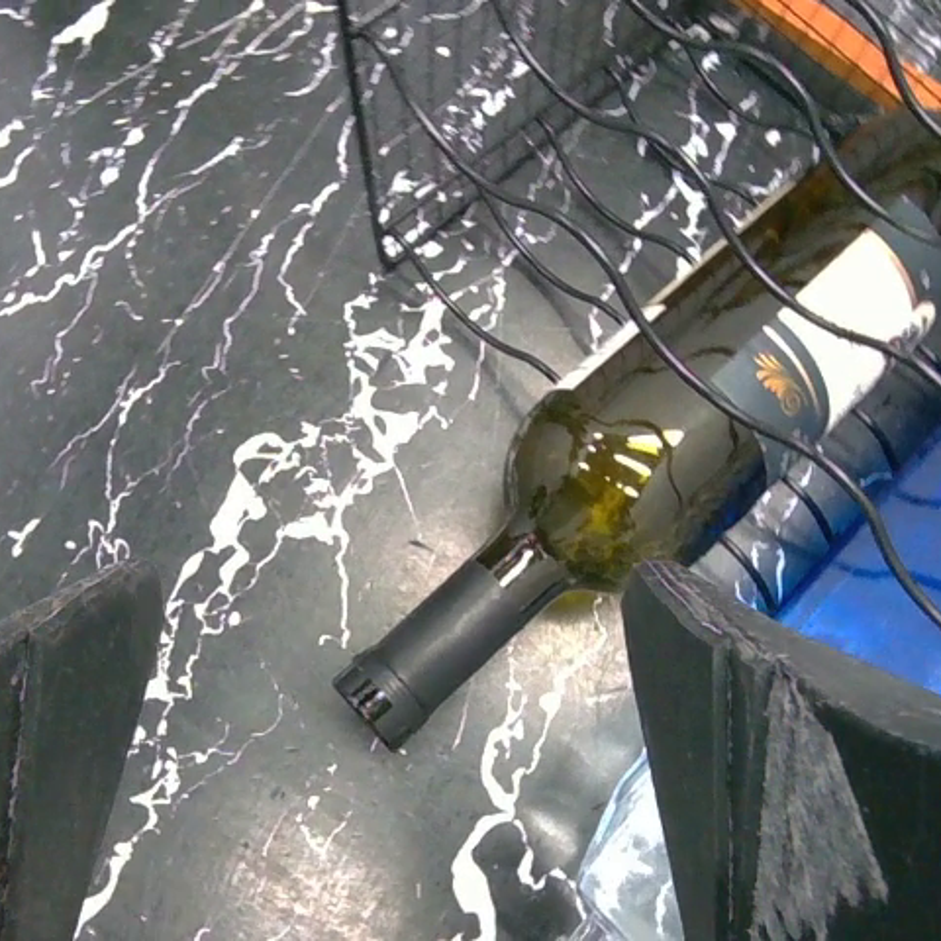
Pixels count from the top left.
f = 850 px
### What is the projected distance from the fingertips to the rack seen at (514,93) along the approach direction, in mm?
301 mm.

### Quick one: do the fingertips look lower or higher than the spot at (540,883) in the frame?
Higher.

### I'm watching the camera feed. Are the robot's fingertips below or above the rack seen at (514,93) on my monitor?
Below.

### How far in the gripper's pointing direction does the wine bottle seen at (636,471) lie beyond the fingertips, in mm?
84 mm.

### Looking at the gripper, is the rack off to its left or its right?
Right.

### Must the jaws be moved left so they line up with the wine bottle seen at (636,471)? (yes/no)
No.

